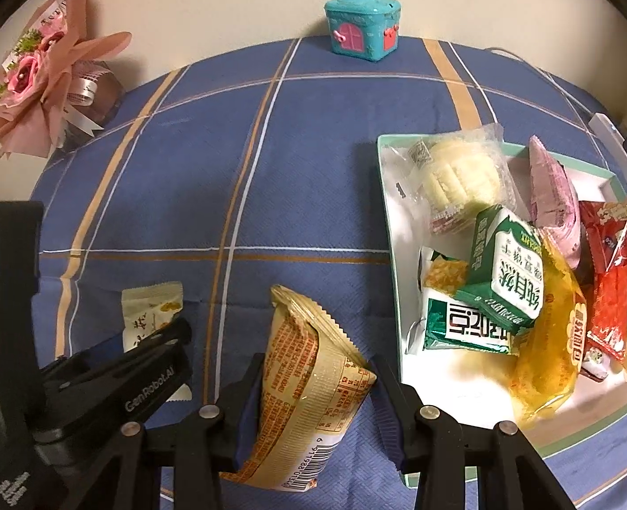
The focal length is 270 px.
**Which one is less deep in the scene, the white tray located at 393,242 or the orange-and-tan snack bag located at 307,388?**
The orange-and-tan snack bag

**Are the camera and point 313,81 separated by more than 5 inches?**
Yes

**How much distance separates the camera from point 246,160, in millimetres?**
236 millimetres

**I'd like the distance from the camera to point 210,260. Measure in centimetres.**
20.2 centimetres

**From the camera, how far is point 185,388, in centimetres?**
16.1 centimetres

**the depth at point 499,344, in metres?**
0.120 metres

